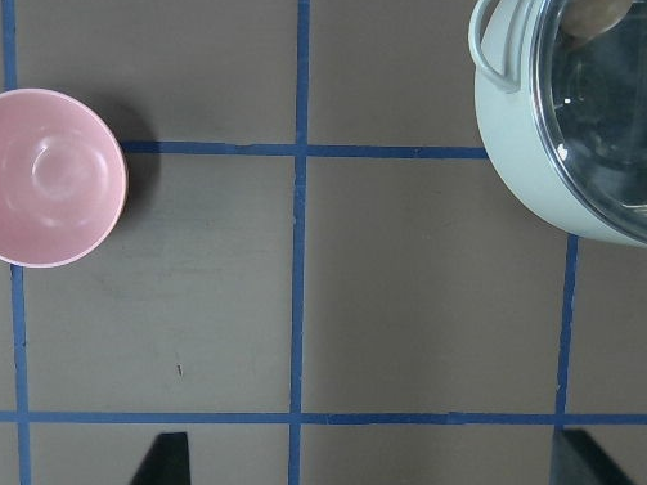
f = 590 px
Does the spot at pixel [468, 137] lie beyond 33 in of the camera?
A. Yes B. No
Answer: B
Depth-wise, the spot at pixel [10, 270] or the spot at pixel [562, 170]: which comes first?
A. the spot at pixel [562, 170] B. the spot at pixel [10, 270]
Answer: A
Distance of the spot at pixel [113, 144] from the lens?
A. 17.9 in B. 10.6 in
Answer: A
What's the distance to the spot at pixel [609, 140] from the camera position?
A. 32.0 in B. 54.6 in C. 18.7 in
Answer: C
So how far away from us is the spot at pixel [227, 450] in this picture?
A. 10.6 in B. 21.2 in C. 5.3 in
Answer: B
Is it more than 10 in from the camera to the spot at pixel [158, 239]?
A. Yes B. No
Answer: A
